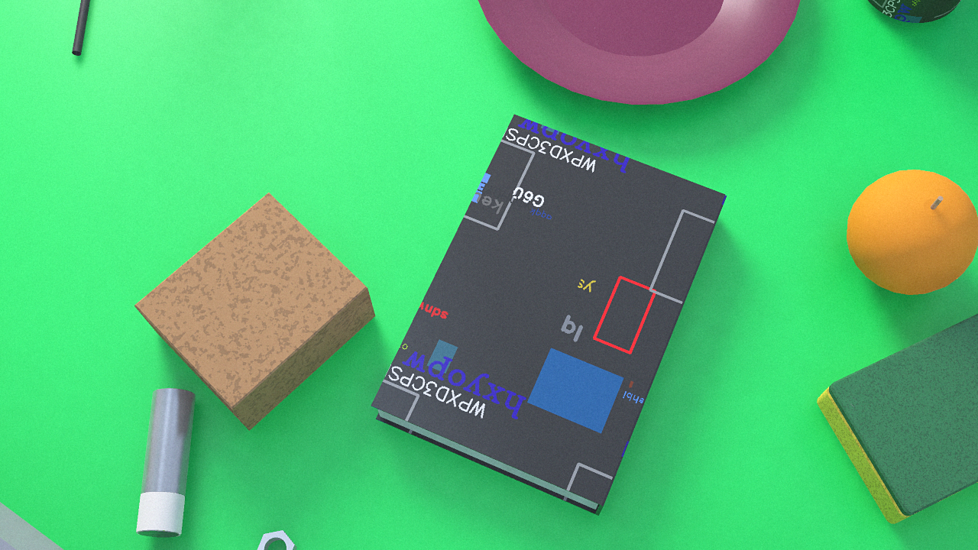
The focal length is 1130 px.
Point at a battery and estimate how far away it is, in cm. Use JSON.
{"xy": [166, 463], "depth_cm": 54.4}
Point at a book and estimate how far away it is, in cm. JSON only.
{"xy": [551, 312], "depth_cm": 56.7}
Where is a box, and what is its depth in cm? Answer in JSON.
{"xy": [258, 309], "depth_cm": 55.1}
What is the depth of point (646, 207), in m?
0.589
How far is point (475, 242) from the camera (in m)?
0.582
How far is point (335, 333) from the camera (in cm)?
56.6
